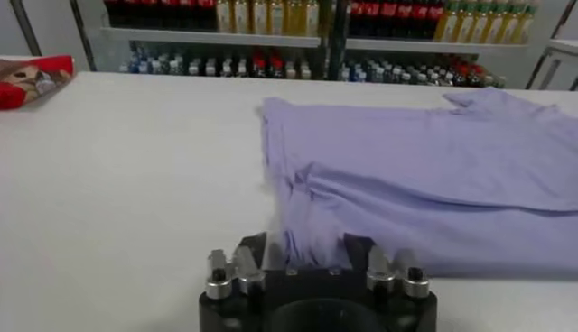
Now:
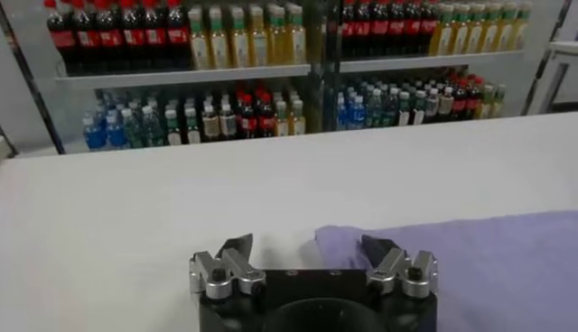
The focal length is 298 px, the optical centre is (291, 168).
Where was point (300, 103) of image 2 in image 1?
[308, 72]
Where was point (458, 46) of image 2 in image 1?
[462, 35]
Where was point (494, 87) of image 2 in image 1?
[495, 79]
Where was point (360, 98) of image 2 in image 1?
[364, 75]
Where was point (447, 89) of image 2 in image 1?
[448, 75]
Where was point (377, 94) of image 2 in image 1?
[380, 72]
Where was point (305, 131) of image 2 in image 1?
hidden
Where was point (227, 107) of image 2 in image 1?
[242, 69]
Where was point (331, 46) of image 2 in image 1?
[340, 23]
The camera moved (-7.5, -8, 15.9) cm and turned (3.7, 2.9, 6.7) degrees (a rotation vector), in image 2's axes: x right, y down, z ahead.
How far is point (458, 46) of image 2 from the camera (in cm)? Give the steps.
Same point in image 1: (462, 35)
Lens distortion: small
Without the rotation = (462, 35) rotated by (-3.7, -2.9, -6.7) degrees = (424, 43)
Disparity in x = 424 - 458 = -34 px
Pixels from centre = 424 - 291 = 133 px
Depth = (focal length × move right - pixels from centre × move ahead) / disparity = (298 × (-7.5) - 133 × 15.9) / (-34) = (-2235 - 2114.7) / (-34) = -4349.7 / (-34) = 127.9 cm
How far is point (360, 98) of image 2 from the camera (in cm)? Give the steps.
Same point in image 1: (364, 75)
Lens distortion: small
Without the rotation = (364, 75) rotated by (-3.7, -2.9, -6.7) degrees = (337, 90)
Disparity in x = 337 - 360 = -23 px
Pixels from centre = 337 - 291 = 46 px
Depth = (focal length × move right - pixels from centre × move ahead) / disparity = (298 × (-7.5) - 46 × 15.9) / (-23) = (-2235 - 731.4) / (-23) = -2966.4 / (-23) = 129.0 cm
